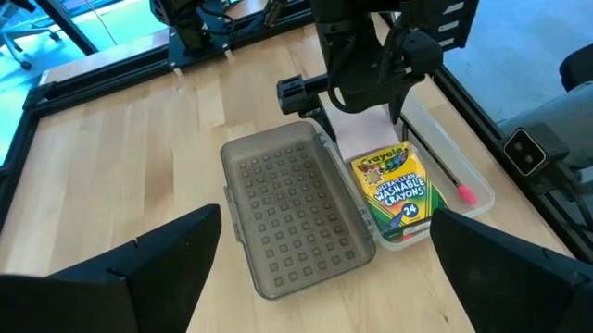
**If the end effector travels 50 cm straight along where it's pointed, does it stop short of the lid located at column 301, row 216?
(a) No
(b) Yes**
a

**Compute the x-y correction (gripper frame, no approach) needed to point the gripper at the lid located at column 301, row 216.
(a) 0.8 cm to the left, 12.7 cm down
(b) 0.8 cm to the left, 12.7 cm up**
a

